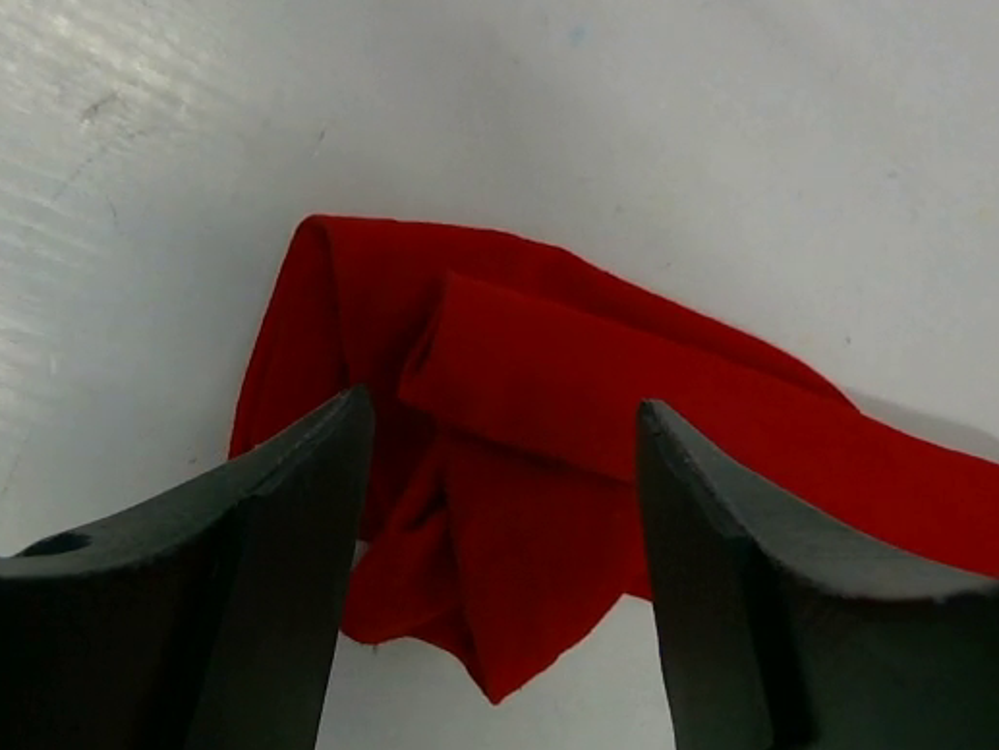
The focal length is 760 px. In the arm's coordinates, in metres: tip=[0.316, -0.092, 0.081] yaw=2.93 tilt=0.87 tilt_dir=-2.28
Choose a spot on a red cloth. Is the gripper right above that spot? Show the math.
Red cloth: pixel (507, 356)
Going straight down, the gripper lands at: (408, 362)
Offset right in the image: about 0.026 m
Offset up in the image: about 0.001 m
Image right, in the arm's axes = (cos(yaw), sin(yaw)) = (cos(2.93), sin(2.93)) = (-0.978, 0.210)
Image up, in the arm's axes = (-sin(yaw), cos(yaw)) = (-0.210, -0.978)
Move = offset right * image right + offset up * image up = 0.026 * (-0.978, 0.210) + 0.001 * (-0.210, -0.978) = (-0.026, 0.004) m
New position = tip + move = (0.316, -0.092) + (-0.026, 0.004) = (0.290, -0.088) m
Distance to move = sqrt((-0.026)^2 + 0.004^2) = 0.026 m
Lined up (within 0.02 m)? 0.026 >= 0.02, so no
